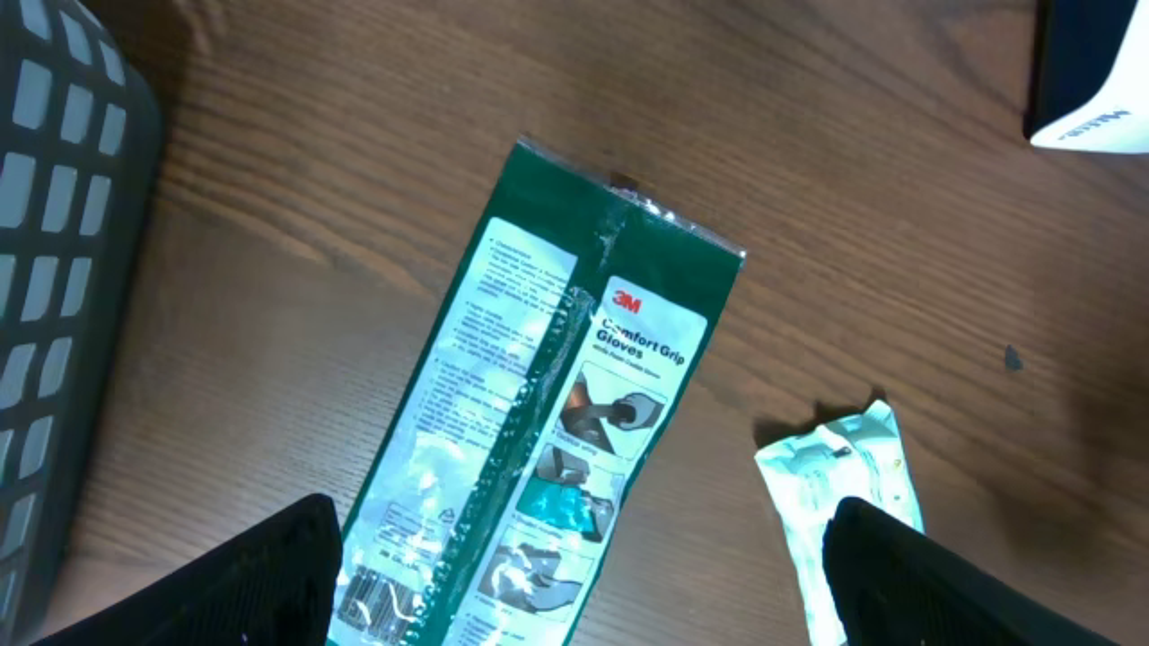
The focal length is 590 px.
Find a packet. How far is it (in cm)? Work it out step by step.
Location: (584, 304)
Opposite edges: (409, 385), (628, 485)
Span in the image = √((628 − 409)² + (485 − 385)²) = 241 px
True span ≈ 12.8 cm
Distance from the camera = focal length × true span ÷ span in the image = 590 × 12.8 ÷ 241 = 31.3 cm
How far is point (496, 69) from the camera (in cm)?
31.2
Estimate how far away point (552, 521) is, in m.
0.30
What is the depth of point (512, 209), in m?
0.31
